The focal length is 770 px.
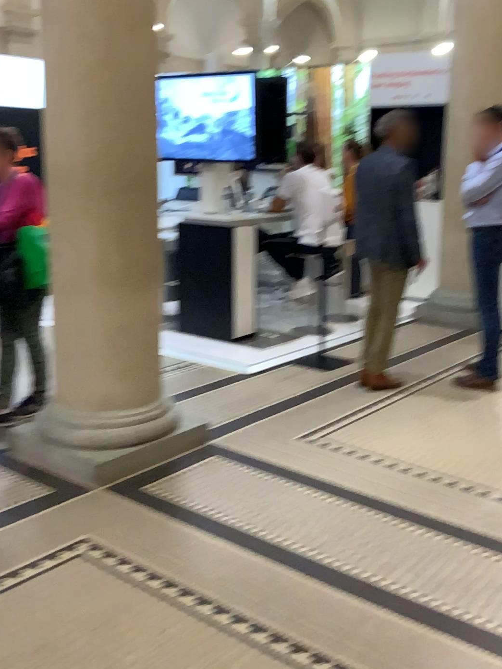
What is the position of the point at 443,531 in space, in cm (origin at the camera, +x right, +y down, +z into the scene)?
(79, 80, 315)

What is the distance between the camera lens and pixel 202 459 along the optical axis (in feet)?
12.8

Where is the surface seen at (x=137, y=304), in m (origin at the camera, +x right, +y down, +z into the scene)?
(-0.55, -0.15, 3.76)

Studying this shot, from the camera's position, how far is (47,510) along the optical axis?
11.0 feet

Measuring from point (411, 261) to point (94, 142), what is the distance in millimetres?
2171

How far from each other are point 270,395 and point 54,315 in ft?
5.21

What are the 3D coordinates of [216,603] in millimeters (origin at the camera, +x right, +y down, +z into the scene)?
(-113, 908, 2668)

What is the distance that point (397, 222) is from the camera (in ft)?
15.3

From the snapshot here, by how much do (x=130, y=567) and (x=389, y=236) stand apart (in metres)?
2.63

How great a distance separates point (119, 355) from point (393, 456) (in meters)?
1.47

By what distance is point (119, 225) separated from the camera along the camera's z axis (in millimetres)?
3602

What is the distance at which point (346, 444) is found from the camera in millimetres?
4082

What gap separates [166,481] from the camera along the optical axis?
11.9ft

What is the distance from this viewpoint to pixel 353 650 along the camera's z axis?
7.93 feet

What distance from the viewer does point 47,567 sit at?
9.48 feet

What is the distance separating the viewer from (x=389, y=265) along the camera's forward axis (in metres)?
4.71

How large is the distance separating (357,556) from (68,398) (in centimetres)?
157
